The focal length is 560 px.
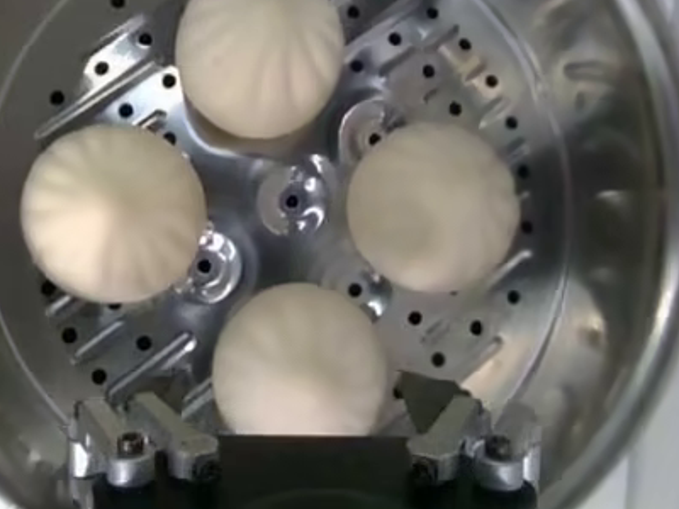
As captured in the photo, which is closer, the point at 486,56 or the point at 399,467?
the point at 399,467

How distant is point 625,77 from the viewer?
0.235 m

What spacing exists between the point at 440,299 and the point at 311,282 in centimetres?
6.3

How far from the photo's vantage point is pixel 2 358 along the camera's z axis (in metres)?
0.216

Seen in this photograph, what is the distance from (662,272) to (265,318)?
0.154 meters

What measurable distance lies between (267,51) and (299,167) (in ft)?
0.198

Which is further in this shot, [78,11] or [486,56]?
[486,56]

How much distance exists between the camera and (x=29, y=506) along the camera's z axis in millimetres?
165

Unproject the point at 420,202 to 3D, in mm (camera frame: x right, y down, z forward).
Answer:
(32, -21, 236)

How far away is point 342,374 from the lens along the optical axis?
245 millimetres

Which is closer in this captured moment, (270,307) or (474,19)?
(270,307)

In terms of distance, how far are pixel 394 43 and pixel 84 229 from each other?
176mm

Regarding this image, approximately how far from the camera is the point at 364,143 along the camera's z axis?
10.81 inches

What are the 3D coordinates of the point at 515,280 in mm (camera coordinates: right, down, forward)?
(85, 13, 285)

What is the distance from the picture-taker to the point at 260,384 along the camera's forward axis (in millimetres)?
242

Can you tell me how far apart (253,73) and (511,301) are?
16.5 centimetres

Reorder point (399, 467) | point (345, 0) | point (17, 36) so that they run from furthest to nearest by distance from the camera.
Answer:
point (345, 0)
point (17, 36)
point (399, 467)

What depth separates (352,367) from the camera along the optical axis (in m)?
0.247

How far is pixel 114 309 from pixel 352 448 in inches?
5.56

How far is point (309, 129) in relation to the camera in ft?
0.883

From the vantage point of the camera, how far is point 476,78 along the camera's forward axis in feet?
0.943

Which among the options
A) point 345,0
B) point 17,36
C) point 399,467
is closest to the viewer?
point 399,467

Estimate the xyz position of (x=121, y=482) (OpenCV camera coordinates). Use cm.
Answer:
(-5.4, 5.7, 13.2)
